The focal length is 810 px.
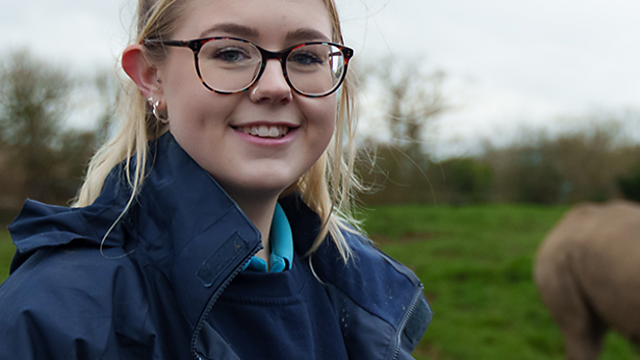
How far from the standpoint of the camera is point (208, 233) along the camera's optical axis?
1.43 m

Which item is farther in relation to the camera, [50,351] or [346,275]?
[346,275]

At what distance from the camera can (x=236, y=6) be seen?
150 cm

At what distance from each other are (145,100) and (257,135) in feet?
1.03

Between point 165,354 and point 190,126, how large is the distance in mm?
421

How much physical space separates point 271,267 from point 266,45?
48cm

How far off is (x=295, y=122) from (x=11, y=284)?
586 millimetres

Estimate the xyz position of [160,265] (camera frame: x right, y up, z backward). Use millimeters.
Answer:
(-281, -151, -1427)

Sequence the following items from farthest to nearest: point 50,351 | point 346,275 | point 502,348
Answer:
point 502,348 > point 346,275 > point 50,351

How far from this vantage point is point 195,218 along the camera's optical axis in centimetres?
145

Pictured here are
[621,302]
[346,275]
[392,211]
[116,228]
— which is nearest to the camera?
[116,228]

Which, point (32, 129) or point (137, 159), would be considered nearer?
point (137, 159)

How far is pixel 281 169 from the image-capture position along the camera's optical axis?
1.54 metres

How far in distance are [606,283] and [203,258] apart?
8199mm

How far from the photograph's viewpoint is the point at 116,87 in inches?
79.0

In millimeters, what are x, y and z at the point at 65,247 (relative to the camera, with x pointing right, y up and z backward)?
(-427, -113, -1360)

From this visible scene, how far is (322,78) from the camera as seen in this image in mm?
1567

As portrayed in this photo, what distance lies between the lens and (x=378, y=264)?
186 centimetres

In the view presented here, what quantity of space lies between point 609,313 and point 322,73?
26.5ft

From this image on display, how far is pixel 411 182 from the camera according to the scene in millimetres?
23904

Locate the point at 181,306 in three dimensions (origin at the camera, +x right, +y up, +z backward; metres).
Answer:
(-0.24, -0.22, -1.39)

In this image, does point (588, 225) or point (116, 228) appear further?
point (588, 225)

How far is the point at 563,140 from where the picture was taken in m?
27.4
